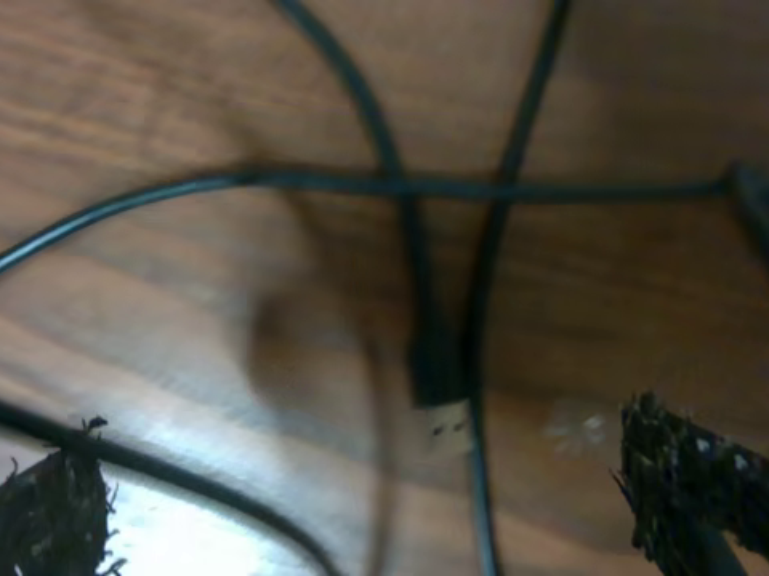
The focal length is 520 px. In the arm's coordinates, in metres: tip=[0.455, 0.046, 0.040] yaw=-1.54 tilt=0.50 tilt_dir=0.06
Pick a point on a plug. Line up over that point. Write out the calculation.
Plug: pixel (438, 368)
Where the gripper would land: (347, 424)
Offset right in the image ~ 0.024 m
Offset up in the image ~ 0.015 m
Image right, in the arm's axes = (cos(yaw), sin(yaw)) = (cos(-1.54), sin(-1.54)) = (0.031, -1.000)
Image up, in the arm's axes = (-sin(yaw), cos(yaw)) = (1.000, 0.031)
Move = offset right * image right + offset up * image up = 0.024 * (0.031, -1.000) + 0.015 * (1.000, 0.031) = (0.016, -0.024) m
Target = tip + move = (0.455, 0.046) + (0.016, -0.024) = (0.471, 0.022) m
Length of the move = sqrt(0.016**2 + (-0.024)**2) = 0.029 m
Lined up already (within 0.02 m)? 0.029 >= 0.02, so no
